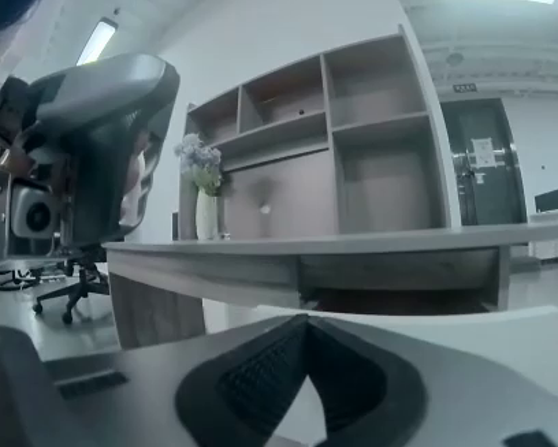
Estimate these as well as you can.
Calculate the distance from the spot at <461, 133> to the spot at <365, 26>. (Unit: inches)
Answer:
121.2
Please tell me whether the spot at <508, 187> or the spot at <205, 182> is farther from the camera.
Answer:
spot at <508, 187>
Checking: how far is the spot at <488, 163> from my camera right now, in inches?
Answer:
80.9
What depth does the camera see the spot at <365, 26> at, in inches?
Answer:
22.1
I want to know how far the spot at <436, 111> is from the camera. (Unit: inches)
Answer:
18.0
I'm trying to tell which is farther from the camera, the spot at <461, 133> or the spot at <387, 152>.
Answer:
spot at <461, 133>
